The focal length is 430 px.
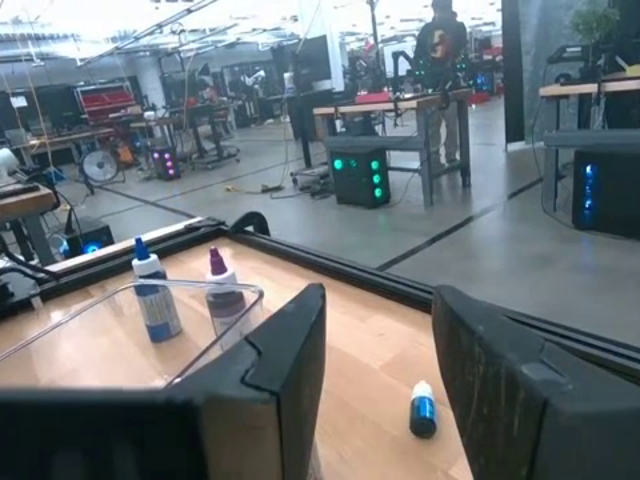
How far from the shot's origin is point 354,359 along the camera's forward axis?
39.8 cm

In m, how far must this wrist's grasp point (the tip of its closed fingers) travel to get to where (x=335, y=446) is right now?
0.235

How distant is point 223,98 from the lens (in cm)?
516.5

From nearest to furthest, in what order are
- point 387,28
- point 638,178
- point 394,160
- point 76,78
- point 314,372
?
point 314,372 → point 638,178 → point 394,160 → point 387,28 → point 76,78

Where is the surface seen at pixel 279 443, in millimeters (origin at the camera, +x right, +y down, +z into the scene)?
(-6, 30, 64)

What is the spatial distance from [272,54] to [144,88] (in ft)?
5.228

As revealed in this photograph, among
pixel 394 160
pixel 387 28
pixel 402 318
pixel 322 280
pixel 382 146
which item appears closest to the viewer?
pixel 402 318

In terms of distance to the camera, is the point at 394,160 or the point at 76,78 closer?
the point at 394,160

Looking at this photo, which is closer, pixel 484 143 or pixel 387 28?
pixel 387 28

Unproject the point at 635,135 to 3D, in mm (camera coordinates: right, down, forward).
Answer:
(1704, -565, 2235)

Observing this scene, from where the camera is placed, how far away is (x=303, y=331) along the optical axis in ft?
0.253

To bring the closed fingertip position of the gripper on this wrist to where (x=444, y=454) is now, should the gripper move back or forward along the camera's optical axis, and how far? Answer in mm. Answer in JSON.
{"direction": "forward", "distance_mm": 174}

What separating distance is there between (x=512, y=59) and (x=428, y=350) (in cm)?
480.7

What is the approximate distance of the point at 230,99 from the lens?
5163 mm

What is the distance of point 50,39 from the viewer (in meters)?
4.493

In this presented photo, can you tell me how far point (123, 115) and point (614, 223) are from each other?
4.815m

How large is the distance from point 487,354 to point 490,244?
2.663 m

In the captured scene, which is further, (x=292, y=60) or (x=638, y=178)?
(x=292, y=60)

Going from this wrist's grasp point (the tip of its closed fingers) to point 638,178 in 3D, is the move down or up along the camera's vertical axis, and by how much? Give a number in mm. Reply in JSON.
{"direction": "up", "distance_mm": 337}

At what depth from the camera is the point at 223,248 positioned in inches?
29.56

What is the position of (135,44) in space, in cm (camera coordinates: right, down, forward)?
(-206.1, -218.5, 482.4)

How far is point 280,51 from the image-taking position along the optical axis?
15.608 ft

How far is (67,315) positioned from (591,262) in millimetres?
2344

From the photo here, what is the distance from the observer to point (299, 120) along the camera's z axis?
4.352 metres

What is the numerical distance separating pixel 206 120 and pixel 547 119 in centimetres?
388.5

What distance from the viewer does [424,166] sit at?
333.1 cm

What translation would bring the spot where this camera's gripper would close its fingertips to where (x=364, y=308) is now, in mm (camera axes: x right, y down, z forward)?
(36, 59, 372)
